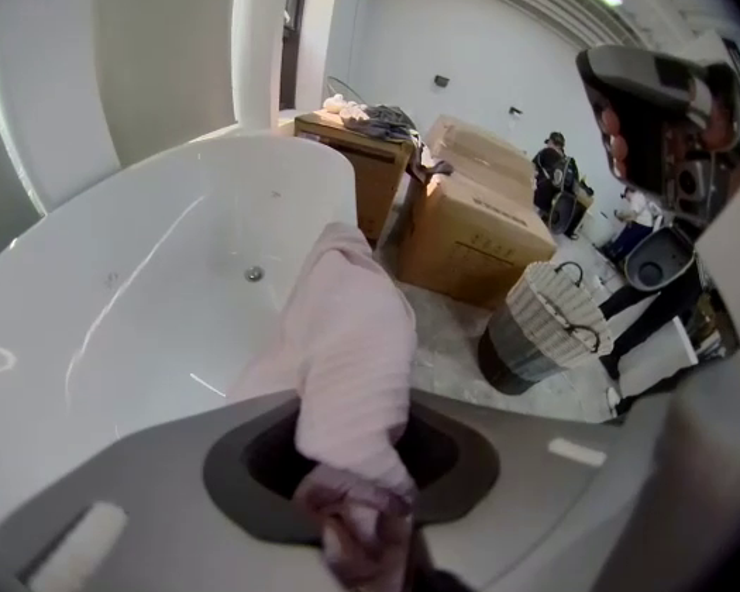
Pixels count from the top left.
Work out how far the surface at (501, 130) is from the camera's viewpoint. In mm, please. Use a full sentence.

The image puts the surface at (501, 130) at a depth of 2234 mm.

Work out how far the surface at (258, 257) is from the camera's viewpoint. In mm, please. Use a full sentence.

The image puts the surface at (258, 257) at a depth of 693 mm.

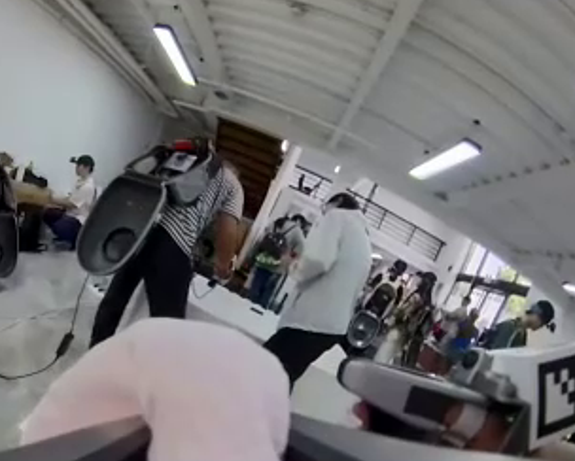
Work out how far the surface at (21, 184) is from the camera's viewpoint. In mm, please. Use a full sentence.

The image puts the surface at (21, 184) at a depth of 1779 mm.

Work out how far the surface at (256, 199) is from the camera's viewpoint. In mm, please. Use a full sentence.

The image puts the surface at (256, 199) at a depth of 4882 mm.

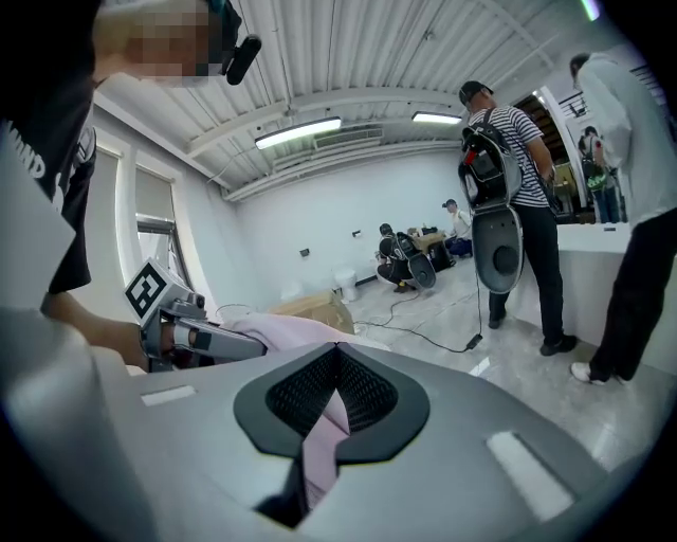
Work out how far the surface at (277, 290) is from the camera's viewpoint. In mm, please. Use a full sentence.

The image puts the surface at (277, 290) at a depth of 3034 mm.

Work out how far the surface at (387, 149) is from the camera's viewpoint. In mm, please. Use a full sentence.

The image puts the surface at (387, 149) at a depth of 2585 mm.

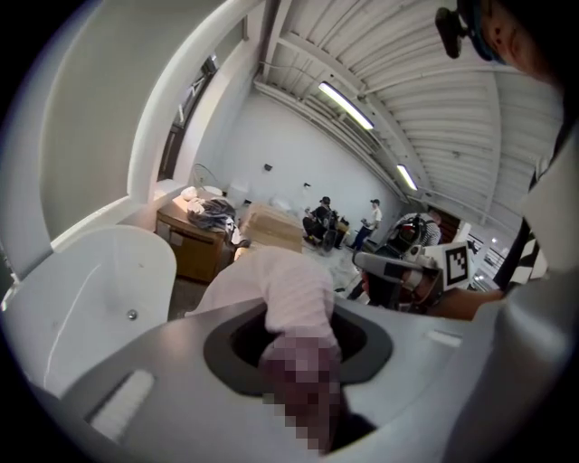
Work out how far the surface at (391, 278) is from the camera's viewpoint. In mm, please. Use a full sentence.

The image puts the surface at (391, 278) at a depth of 165 mm.

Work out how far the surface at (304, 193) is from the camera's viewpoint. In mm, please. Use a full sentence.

The image puts the surface at (304, 193) at a depth of 3456 mm.

